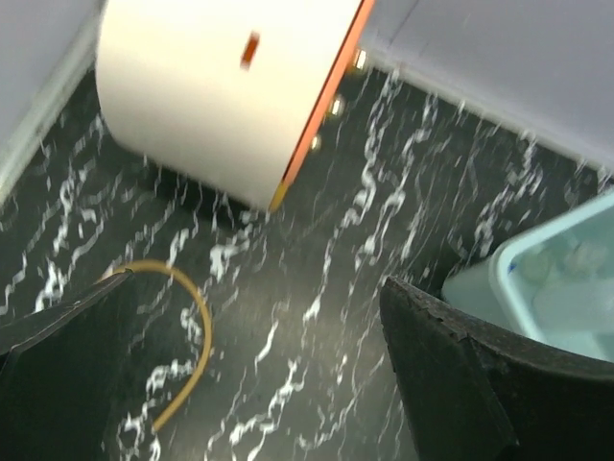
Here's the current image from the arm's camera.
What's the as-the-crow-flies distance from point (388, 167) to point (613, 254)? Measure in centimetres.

27.9

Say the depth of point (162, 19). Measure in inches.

11.1

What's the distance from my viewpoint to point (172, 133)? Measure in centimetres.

33.4

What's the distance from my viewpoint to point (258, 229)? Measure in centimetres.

50.5

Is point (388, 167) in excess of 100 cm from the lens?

nope

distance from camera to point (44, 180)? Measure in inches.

18.0

